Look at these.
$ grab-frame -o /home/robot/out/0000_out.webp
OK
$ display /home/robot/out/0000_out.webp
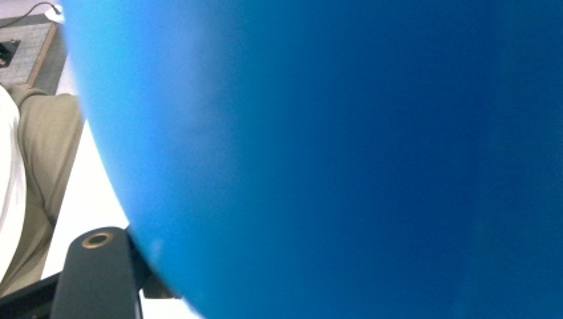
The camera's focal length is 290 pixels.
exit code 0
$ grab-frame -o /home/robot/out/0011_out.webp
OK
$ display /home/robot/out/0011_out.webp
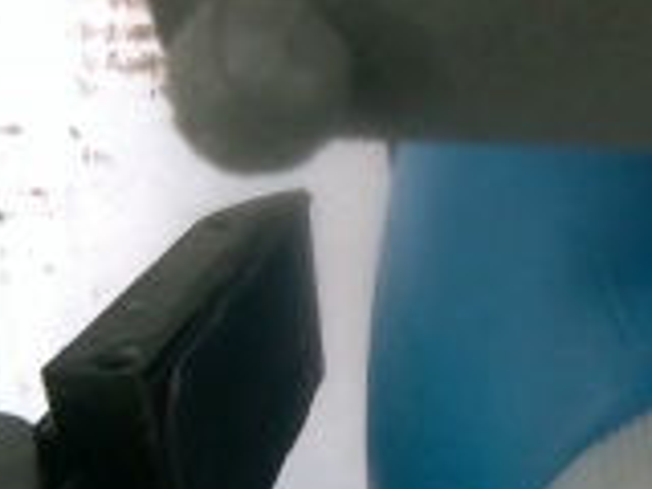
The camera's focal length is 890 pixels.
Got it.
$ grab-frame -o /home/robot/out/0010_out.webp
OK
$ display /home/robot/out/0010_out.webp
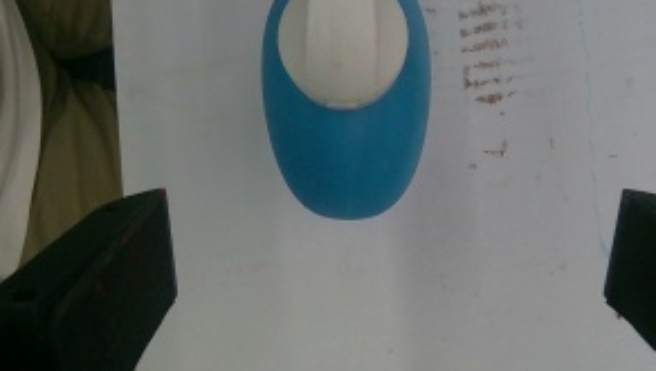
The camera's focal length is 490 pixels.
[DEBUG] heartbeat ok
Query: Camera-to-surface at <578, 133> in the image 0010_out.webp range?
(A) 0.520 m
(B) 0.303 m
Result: (B) 0.303 m
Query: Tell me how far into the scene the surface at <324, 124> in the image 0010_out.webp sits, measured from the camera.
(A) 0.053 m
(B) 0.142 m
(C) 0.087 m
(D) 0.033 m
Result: (B) 0.142 m
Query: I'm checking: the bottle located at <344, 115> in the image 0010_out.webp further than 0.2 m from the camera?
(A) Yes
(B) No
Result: (B) No
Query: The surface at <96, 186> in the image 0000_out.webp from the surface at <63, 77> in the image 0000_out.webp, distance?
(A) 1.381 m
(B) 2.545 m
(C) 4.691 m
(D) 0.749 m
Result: (A) 1.381 m
